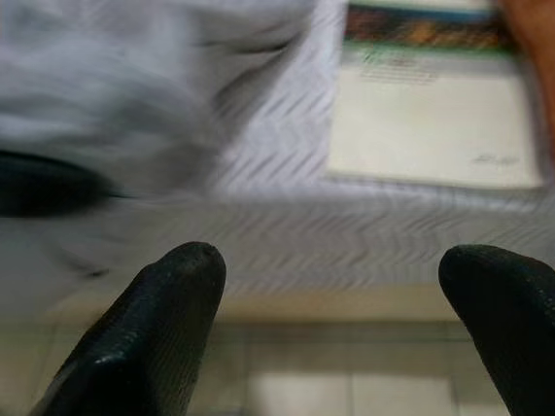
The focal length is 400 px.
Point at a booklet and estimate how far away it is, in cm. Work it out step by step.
Pixel: (434, 109)
Edges: (338, 84), (530, 100)
Span in pixels = √((530 - 338)² + (100 - 84)²) = 193 px
Physical span ≈ 20.0 cm
Depth = focal length · physical span / span in pixels = 400 · 20.0 / 193 = 41.5 cm
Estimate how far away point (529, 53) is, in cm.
40.8
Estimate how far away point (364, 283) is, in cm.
53.0
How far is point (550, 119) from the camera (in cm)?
36.3
